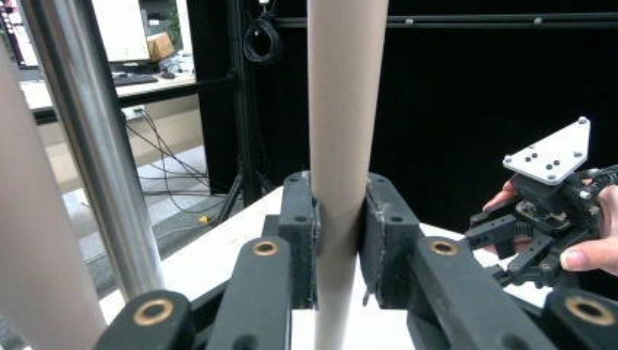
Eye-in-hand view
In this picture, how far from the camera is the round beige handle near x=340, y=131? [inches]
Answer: 3.0 inches.
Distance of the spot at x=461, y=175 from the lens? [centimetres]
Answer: 117.6 centimetres.
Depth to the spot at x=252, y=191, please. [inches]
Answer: 64.3 inches.
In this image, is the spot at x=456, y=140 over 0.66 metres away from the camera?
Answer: Yes.
